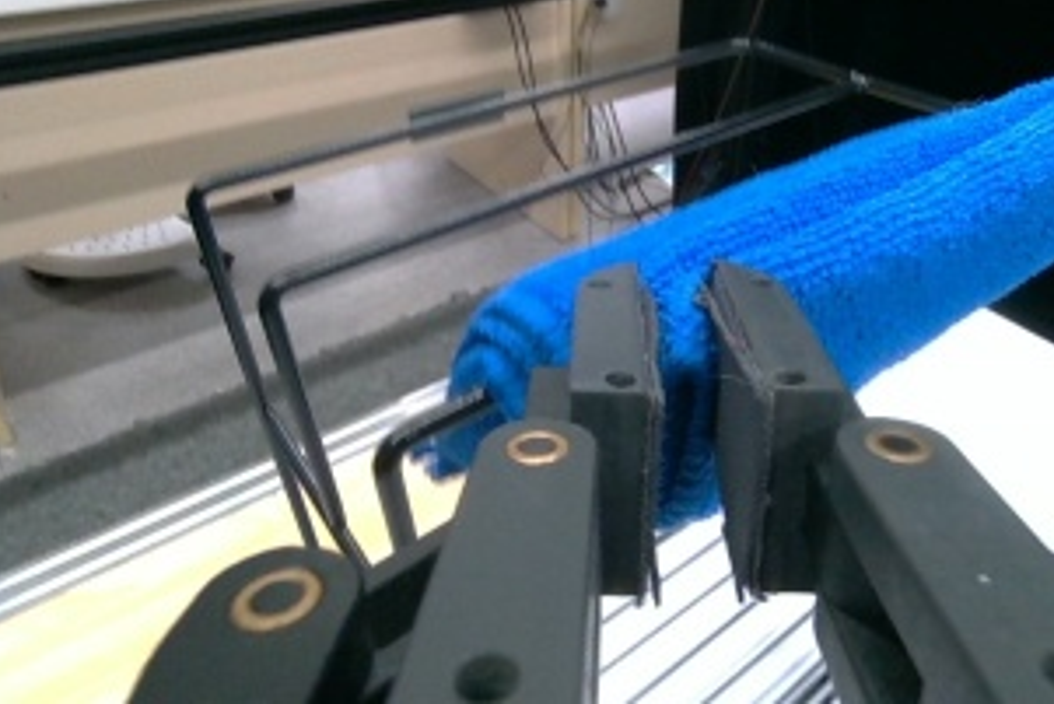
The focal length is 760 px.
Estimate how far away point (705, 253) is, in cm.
11.4
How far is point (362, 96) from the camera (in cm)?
138.0
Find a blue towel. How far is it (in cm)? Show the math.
Position in the image: (901, 225)
Edges: (768, 171), (857, 385)
Size in the image = √((857 − 768)² + (385 − 171)²) = 232 px
True size ≈ 4.3 cm
Distance = focal length × true size / size in the image = 760 × 4.3 / 232 = 14.1 cm
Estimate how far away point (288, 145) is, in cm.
134.1
